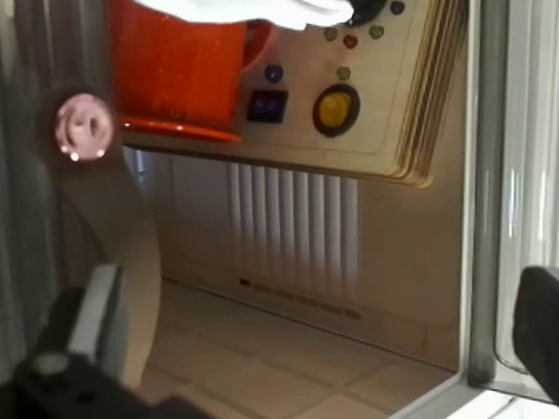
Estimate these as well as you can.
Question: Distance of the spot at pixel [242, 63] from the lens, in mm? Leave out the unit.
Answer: 315

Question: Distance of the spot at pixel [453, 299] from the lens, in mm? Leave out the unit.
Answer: 351

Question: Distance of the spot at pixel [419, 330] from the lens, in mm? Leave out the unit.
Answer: 376

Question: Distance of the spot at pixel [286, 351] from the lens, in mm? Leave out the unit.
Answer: 400

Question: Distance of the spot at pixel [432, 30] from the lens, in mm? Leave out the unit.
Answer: 295

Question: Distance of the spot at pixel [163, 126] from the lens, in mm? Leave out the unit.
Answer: 291

